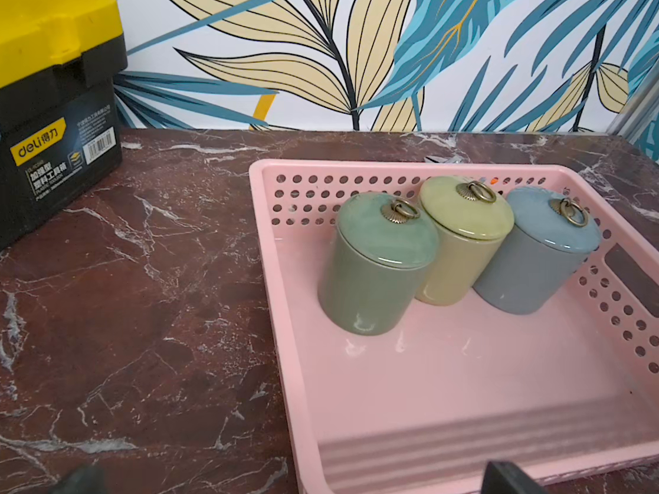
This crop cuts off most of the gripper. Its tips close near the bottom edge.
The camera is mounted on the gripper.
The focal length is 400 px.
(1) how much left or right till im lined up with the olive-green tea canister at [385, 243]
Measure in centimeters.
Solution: Best guess: 6.7 centimeters to the right.
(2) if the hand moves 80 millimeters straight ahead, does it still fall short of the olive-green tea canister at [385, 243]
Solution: Yep
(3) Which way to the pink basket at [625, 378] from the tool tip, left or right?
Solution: I'm going with right.
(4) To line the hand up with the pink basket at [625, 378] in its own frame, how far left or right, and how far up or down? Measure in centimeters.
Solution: The sideways and vertical offset from the gripper's axis to the pink basket at [625, 378] is 29.4 centimeters to the right and 16.0 centimeters down.
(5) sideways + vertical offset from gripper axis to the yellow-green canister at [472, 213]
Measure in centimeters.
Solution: It's 14.4 centimeters to the right and 2.8 centimeters down.
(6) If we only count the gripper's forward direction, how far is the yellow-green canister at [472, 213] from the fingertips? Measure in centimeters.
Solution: 23.5 centimeters more.
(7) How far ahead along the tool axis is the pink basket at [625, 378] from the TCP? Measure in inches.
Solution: 8.0 inches along the approach axis.
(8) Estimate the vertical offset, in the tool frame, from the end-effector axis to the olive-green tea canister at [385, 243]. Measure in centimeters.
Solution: Move 3.3 centimeters down.
